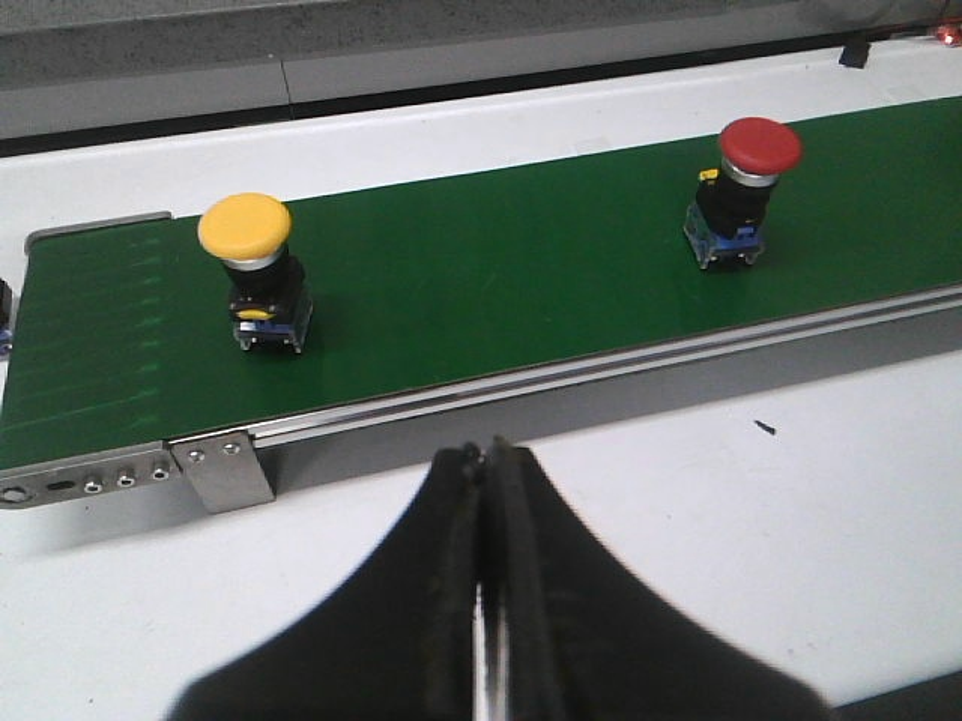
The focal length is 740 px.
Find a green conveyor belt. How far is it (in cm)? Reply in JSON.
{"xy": [483, 274], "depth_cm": 39.6}
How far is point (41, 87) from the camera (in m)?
0.53
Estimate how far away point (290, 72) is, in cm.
56.5
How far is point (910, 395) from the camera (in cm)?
43.4
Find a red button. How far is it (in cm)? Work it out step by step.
Location: (759, 146)
Endpoints: (720, 146), (801, 146)
Size in pixels = 801 - 720 = 81 px
True size ≈ 3.6 cm
Depth = focal length * true size / size in pixels = 740 * 3.6 / 81 = 32.9 cm
